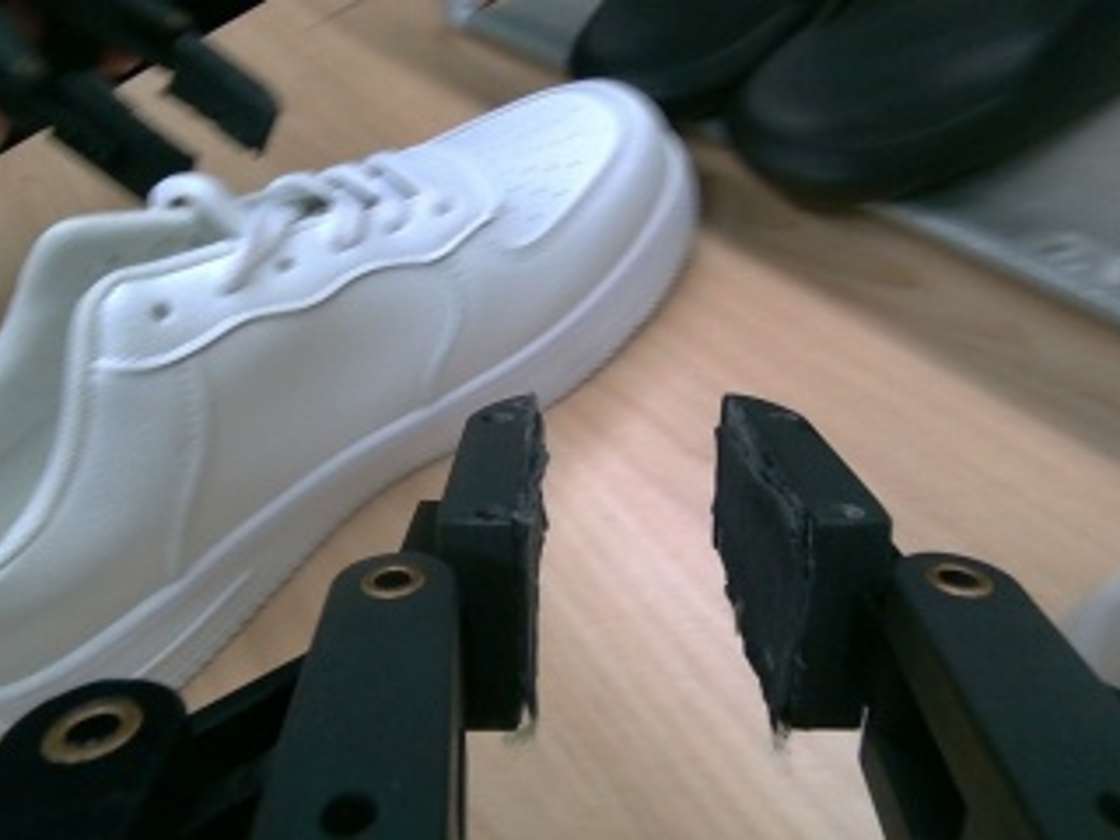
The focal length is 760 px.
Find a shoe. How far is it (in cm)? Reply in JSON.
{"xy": [253, 348], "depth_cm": 18.3}
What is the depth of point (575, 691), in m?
0.198
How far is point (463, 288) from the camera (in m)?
0.212
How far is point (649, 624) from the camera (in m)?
0.203
